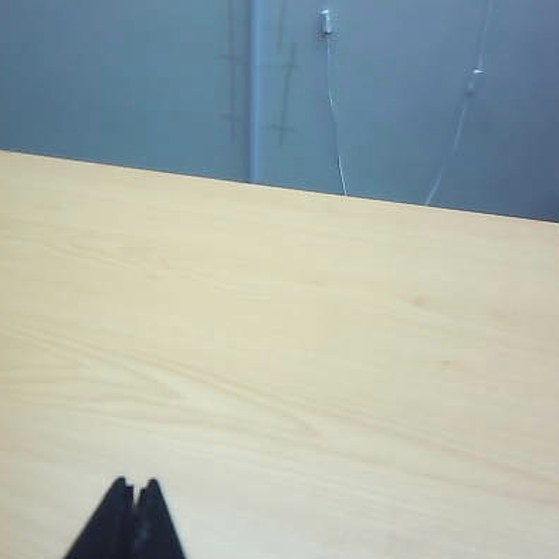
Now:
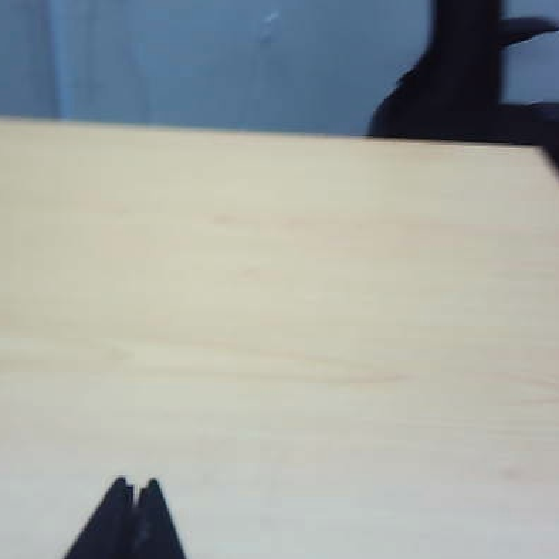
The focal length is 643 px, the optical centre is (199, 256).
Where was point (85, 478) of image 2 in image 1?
[275, 552]
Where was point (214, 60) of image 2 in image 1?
[412, 113]
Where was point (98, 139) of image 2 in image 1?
[299, 206]
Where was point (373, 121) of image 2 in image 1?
out of view
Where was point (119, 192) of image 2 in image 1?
[317, 262]
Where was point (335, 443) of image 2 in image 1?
out of view
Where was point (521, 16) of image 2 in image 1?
out of view
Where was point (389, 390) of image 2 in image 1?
out of view
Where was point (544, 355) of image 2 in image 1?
out of view
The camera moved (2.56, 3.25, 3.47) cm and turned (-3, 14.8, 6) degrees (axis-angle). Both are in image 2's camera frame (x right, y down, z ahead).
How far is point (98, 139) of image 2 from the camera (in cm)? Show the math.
In image 1: (299, 206)
Lens distortion: small
Without the rotation = (299, 206) rotated by (3, -14.8, -6) degrees = (125, 171)
Shift in y = 171 - 139 = 32 px
Pixels from centre = 171 - 256 = -85 px
Depth = (focal length * move down - pixels from centre * move ahead) / shift = (643 * 3.25 - (-85) * 3.47) / 32 = (2089.75 - (-294.95)) / 32 = 2384.7 / 32 = 74.5 cm
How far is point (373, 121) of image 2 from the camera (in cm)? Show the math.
In image 1: out of view, so can't triangulate
Estimated depth ≈ 175.6 cm
